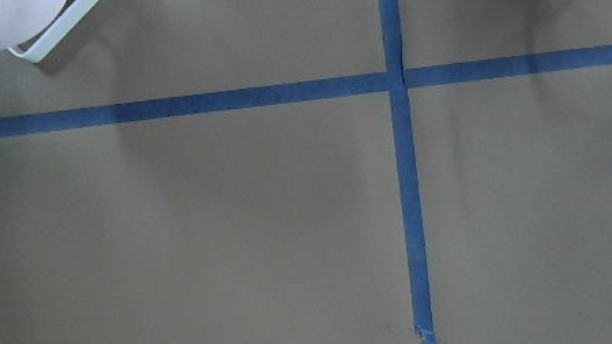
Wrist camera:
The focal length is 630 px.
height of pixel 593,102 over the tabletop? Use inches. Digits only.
0.0
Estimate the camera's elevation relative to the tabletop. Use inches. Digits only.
13.0
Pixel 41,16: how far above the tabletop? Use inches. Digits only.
3.4
